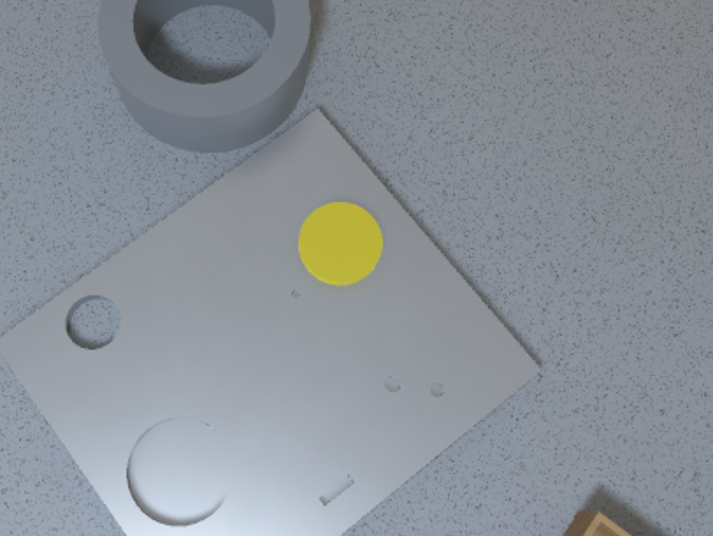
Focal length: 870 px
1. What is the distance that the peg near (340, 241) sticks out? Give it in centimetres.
0.7
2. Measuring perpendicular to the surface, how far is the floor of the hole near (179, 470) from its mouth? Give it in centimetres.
0.8
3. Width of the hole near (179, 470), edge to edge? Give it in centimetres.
5.4
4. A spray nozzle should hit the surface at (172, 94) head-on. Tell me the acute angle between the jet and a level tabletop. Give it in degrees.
90
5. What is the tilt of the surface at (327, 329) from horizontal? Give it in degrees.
0
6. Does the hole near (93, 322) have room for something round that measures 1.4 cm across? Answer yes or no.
Yes.
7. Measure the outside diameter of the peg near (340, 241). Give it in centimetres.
4.5
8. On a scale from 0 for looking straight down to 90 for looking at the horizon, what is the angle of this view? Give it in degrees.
16
